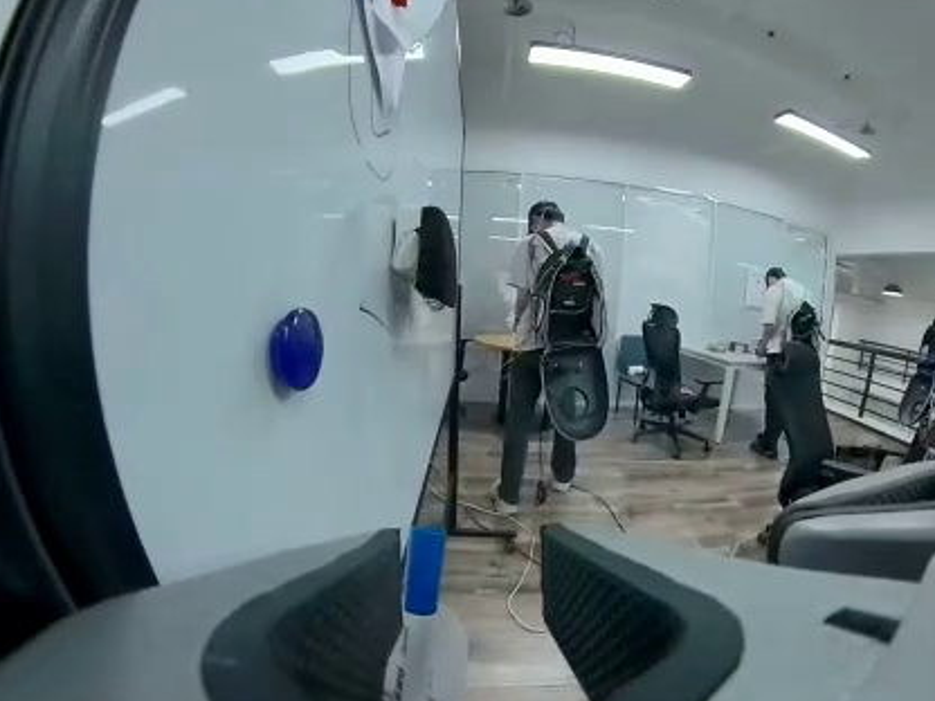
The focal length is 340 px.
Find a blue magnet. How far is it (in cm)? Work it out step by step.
Location: (295, 347)
Endpoints: (295, 308), (295, 392)
Size in the image = 392 − 308 = 84 px
Physical size ≈ 2.8 cm
Depth = focal length × physical size ÷ size in the image = 340 × 2.8 ÷ 84 = 11.3 cm
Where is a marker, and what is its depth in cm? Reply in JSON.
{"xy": [421, 668], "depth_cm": 12.3}
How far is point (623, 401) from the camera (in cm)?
318.7
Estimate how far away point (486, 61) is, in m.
2.581
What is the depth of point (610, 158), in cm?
284.5
